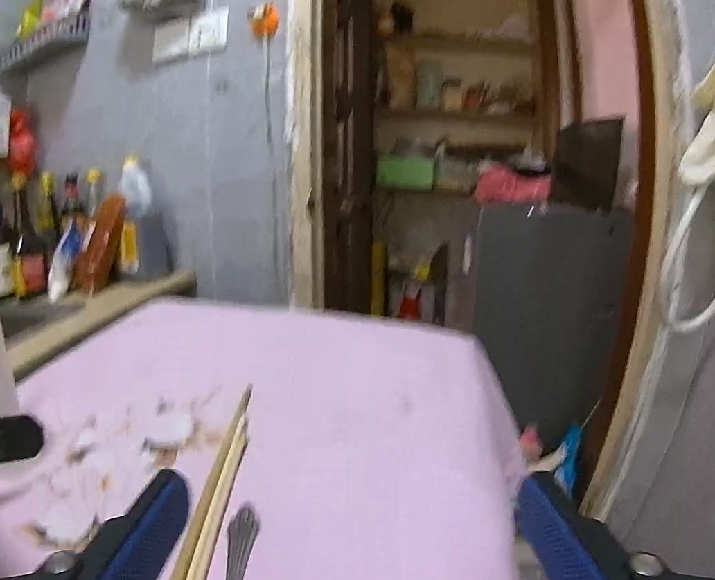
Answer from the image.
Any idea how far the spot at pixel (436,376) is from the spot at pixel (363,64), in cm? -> 143.3 centimetres
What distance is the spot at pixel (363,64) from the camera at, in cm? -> 147.0 centimetres
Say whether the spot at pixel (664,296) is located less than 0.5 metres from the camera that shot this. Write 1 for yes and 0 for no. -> 0
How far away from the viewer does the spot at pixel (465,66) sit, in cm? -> 184.1 centimetres
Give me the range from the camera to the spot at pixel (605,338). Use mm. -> 1094 millimetres
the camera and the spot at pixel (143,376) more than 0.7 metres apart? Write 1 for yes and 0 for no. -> 0
